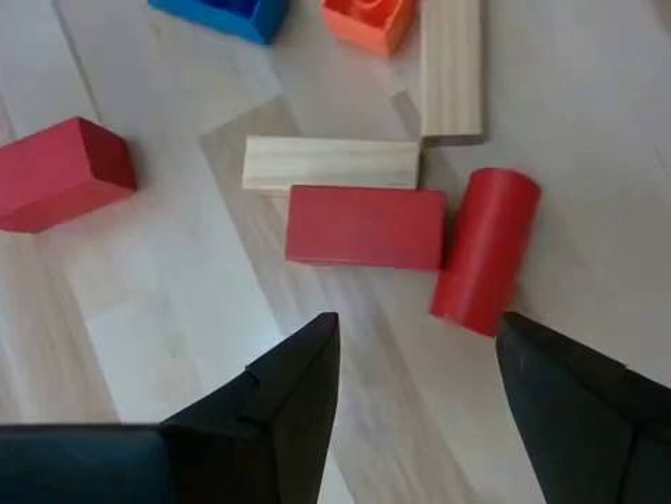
The distance between the camera and the red rectangular block @ (x=364, y=228) comes out to 17cm.
From the viewpoint of this photo, the red cylindrical block @ (x=485, y=251) is 16cm away.
The distance from the camera to the point at (x=80, y=394) is 22cm.
In this image, the depth of the point at (x=457, y=200) is roughly 19cm.
From where the picture was taken, the point at (x=590, y=111) is about 19cm away.
The point at (x=336, y=284) has a depth from the camera of 20cm.
